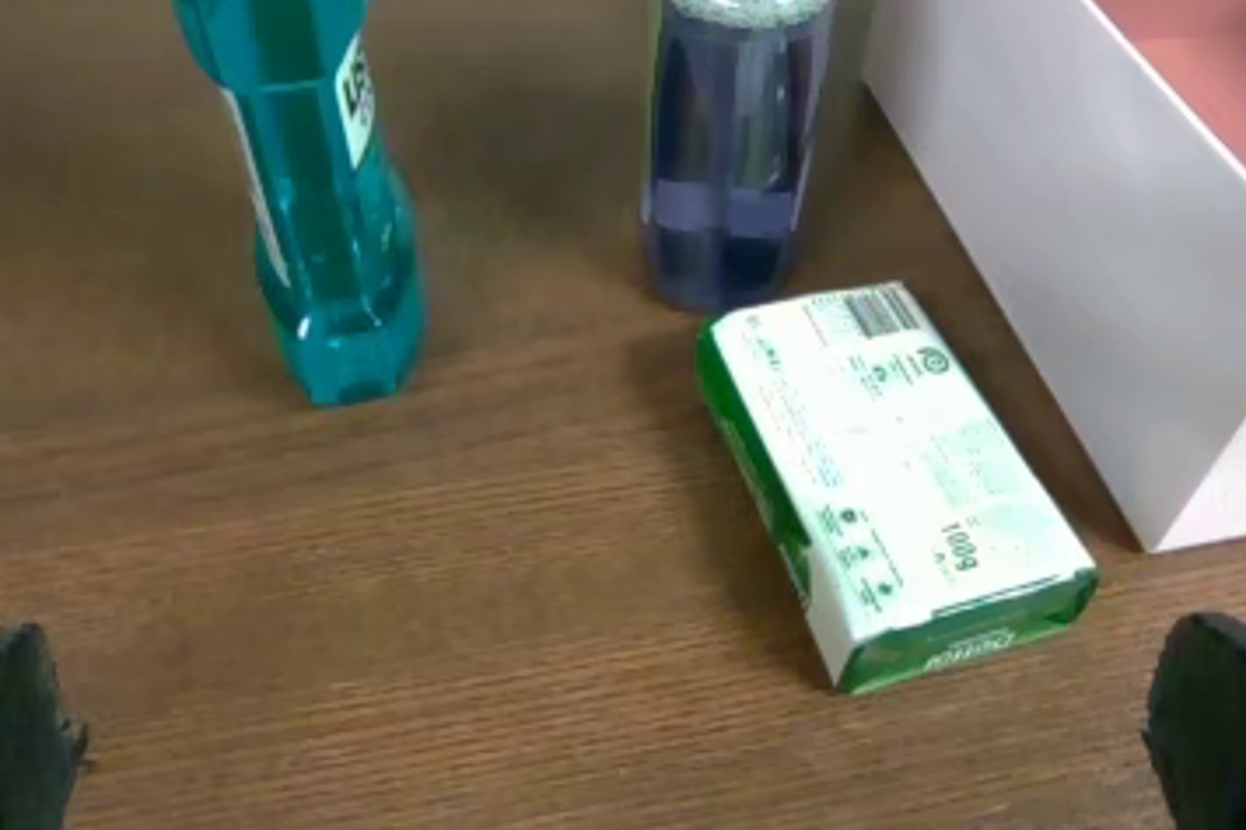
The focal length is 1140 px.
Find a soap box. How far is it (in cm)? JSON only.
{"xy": [943, 569], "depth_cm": 22.6}
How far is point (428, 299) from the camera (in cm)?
31.9
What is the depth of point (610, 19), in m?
0.418
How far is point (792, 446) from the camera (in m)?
0.248
